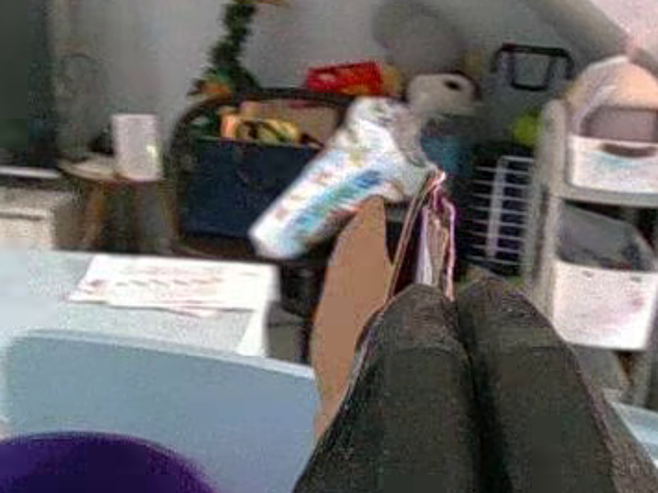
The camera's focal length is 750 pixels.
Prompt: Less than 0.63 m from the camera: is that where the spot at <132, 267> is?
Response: nope

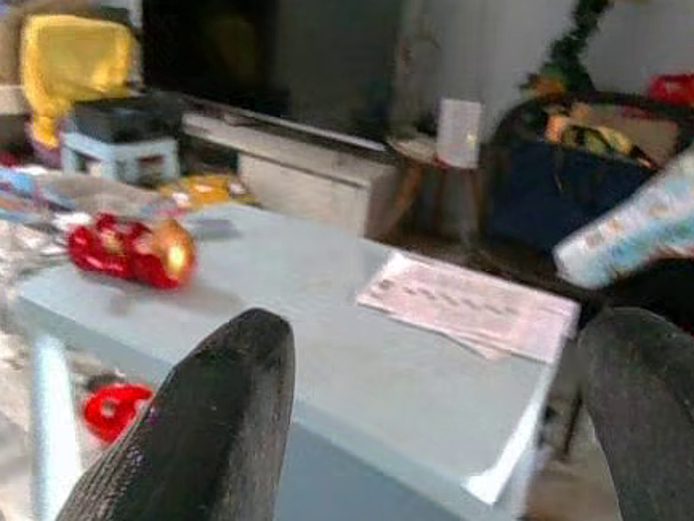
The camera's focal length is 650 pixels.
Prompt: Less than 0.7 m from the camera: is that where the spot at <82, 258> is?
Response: nope

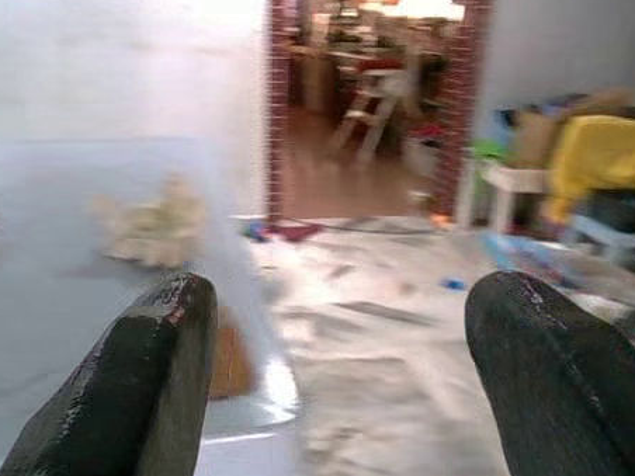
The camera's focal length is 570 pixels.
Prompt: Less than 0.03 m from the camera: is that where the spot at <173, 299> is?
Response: nope

